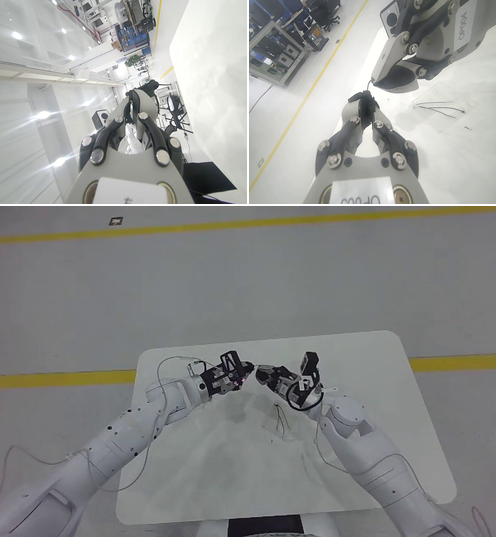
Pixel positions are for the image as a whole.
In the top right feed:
please estimate depth for the point at (x=323, y=55)
A) 3.92 m
B) 2.27 m
C) 6.75 m
B
Could you tell me how far apart the point at (x=296, y=95) and the point at (x=338, y=15) really are?
A) 6.10 m
B) 3.16 m
B
Tell me the distance from the camera to the point at (x=296, y=95).
A) 1.23 m
B) 2.04 m
B
Of the point at (x=295, y=54) and the point at (x=338, y=15), which sits deeper in the scene?
A) the point at (x=338, y=15)
B) the point at (x=295, y=54)
A
